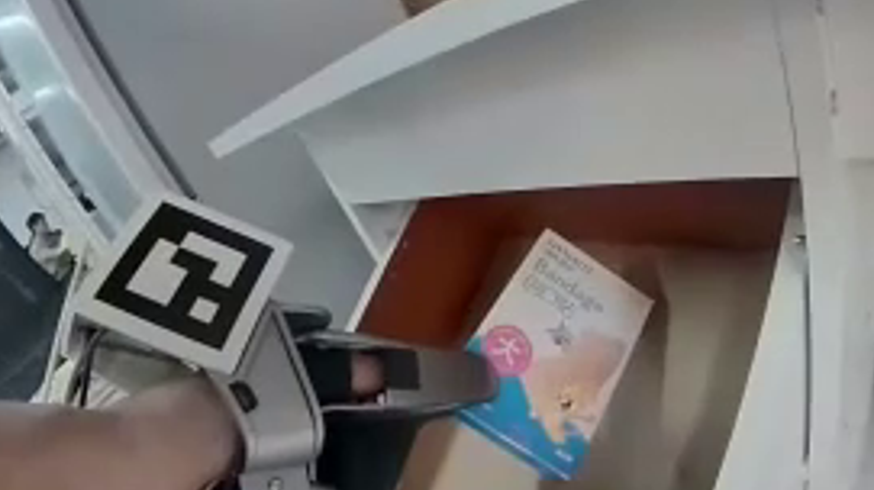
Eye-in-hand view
Operator: Does the width of the small box exceed 20 centimeters?
Robot: no
Operator: Work out how far the small box is from the camera's viewpoint. A rough figure will do.
Robot: roughly 29 centimeters
Operator: How far away from the viewer does the drawer seen at (x=698, y=246) sit? A rough figure will do.
Robot: roughly 32 centimeters
